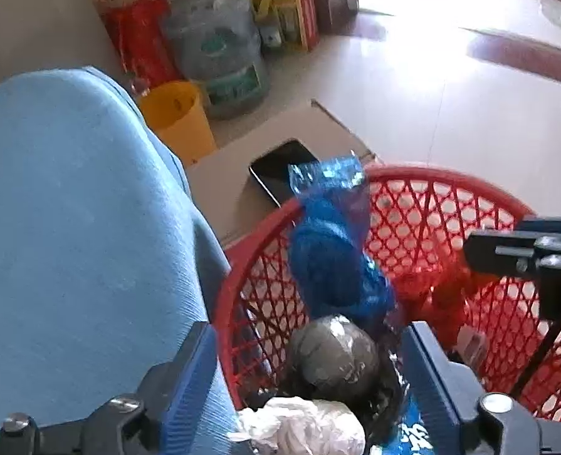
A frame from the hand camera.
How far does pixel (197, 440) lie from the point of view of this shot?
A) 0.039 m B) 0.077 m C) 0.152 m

C

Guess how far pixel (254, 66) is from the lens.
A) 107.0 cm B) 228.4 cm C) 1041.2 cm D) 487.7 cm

A

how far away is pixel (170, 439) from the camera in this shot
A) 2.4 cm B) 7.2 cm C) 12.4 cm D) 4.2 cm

B

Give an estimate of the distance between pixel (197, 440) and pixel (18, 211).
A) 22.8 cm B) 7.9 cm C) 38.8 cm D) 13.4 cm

A

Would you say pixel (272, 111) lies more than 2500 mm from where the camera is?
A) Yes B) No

B

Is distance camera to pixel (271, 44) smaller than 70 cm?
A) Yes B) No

B

